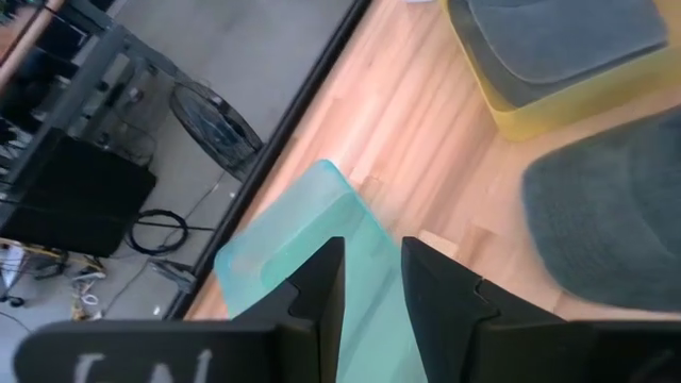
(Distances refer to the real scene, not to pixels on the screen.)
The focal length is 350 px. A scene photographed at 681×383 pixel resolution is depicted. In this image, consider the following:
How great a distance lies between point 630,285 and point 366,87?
36.7cm

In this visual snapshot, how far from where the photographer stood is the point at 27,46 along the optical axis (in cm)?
192.7

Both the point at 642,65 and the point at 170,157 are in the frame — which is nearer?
the point at 642,65

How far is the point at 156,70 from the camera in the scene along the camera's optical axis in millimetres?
2825

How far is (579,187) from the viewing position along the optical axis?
0.270 m

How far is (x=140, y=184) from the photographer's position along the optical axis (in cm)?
220.7

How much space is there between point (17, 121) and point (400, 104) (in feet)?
9.579

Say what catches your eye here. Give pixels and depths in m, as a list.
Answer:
- teal tray (287, 245): 0.445 m

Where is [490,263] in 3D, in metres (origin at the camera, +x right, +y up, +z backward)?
(0.137, -0.064, -0.322)

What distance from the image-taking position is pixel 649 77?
290 mm

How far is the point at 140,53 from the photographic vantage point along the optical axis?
2.573 m

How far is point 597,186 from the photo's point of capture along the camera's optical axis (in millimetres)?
264

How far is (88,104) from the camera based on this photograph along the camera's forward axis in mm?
2639

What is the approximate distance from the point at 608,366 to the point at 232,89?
8.461 ft

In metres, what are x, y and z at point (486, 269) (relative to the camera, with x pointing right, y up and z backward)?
(0.134, -0.070, -0.321)

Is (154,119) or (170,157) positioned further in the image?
(154,119)

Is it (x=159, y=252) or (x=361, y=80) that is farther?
(x=159, y=252)

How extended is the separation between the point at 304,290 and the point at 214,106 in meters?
1.475
